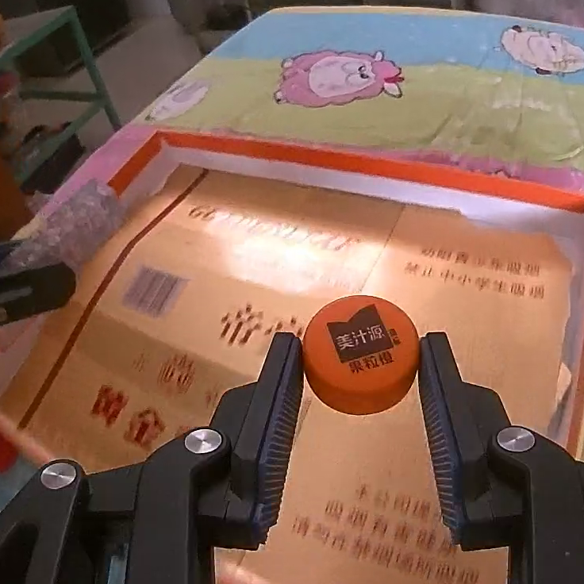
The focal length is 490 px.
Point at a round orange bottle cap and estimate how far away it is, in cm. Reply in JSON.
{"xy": [362, 351], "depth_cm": 11.5}
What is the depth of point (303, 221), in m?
0.290
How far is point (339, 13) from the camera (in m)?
0.541
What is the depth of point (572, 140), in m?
0.329
